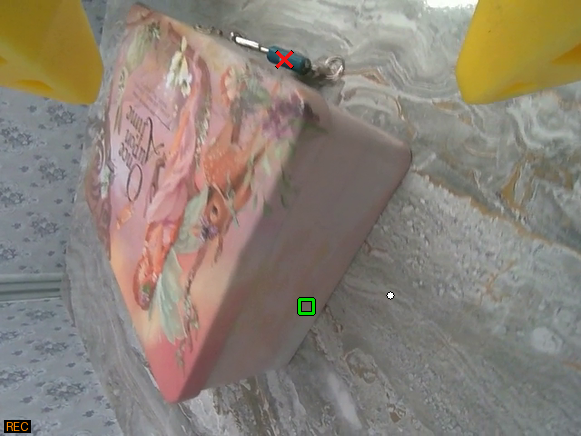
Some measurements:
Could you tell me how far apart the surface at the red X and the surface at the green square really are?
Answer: 163 millimetres
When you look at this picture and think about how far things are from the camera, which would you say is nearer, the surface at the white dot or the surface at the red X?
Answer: the surface at the white dot
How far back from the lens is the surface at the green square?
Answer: 212 millimetres
